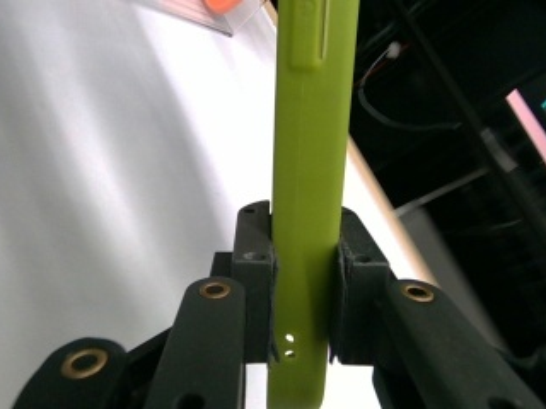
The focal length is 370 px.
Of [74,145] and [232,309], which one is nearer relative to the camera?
[232,309]

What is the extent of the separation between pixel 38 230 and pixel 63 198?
0.019 metres

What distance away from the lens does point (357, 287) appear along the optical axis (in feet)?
0.245

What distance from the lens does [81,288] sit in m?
0.146

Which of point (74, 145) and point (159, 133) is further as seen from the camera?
point (159, 133)

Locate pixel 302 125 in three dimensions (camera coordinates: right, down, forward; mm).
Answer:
(6, -16, 76)

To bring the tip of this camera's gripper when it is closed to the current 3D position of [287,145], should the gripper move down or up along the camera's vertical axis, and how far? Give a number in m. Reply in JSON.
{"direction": "up", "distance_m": 0.019}

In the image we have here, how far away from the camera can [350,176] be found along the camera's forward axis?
1.376 feet

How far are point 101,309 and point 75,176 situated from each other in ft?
0.205

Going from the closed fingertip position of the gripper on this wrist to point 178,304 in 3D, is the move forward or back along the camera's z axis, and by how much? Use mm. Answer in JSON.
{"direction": "forward", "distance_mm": 64}

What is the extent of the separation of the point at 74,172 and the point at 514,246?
1685mm

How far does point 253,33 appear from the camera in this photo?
401mm

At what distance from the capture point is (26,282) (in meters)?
0.132

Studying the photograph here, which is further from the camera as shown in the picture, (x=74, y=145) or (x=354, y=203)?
(x=354, y=203)

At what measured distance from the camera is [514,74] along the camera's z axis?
3.393 feet

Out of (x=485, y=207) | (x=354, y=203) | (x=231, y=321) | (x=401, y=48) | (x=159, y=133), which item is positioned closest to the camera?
(x=231, y=321)

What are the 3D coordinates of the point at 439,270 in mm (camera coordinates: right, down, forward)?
(721, 285, 1637)

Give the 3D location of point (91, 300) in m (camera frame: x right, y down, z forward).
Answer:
(-0.074, 0.039, 0.147)

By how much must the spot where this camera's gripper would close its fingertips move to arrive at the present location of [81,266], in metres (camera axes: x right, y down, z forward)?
(-0.084, 0.019, 0.037)

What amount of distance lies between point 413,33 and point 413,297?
103.2 centimetres

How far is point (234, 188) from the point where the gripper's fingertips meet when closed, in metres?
0.144

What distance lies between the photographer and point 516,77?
3.391 feet

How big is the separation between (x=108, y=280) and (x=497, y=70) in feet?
3.974

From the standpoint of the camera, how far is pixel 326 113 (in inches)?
2.95

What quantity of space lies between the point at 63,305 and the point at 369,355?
117mm

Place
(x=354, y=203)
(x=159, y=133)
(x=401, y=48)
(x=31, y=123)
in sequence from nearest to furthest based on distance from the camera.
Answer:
(x=31, y=123) → (x=159, y=133) → (x=354, y=203) → (x=401, y=48)

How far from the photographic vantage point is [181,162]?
0.224 metres
